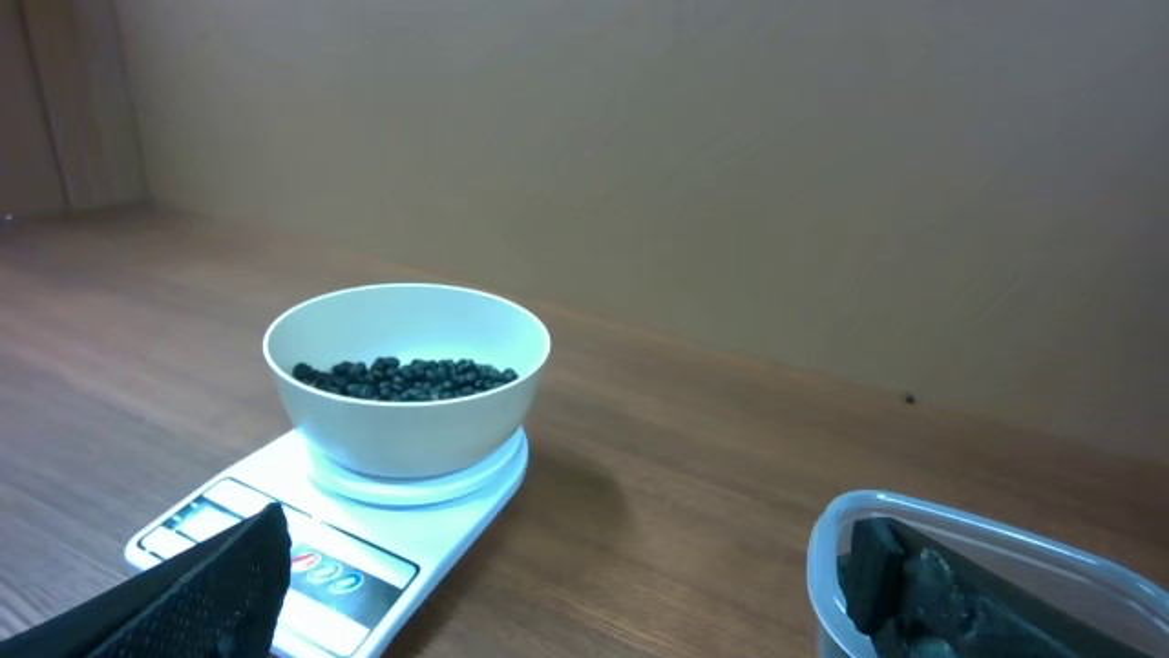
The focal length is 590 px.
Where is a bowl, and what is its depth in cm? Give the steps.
Pixel: (411, 435)
Opposite edges: (278, 382), (537, 382)
Size in the image = 537 − 278 = 259 px
True size ≈ 13.3 cm
Distance from the camera = focal length × true size ÷ size in the image = 590 × 13.3 ÷ 259 = 30.3 cm
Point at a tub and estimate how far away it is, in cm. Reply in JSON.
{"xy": [828, 571], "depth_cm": 26.0}
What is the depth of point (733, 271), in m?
0.603
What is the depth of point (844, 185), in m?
0.536
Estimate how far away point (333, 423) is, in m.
0.296
